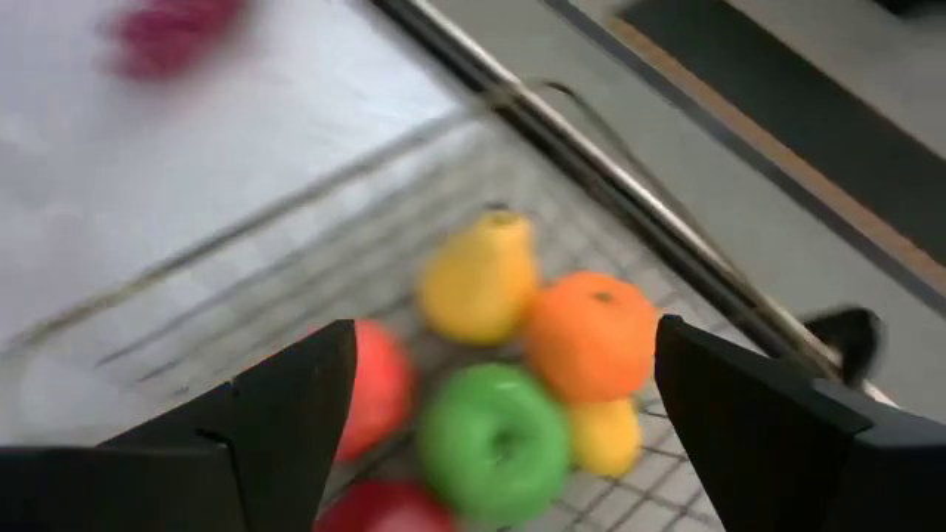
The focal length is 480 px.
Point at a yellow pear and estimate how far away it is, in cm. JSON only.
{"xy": [481, 277], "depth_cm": 26.0}
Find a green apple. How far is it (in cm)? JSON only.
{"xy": [491, 433], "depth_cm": 23.3}
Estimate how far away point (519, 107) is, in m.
0.386
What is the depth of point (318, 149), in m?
0.357
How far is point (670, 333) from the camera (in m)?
0.099
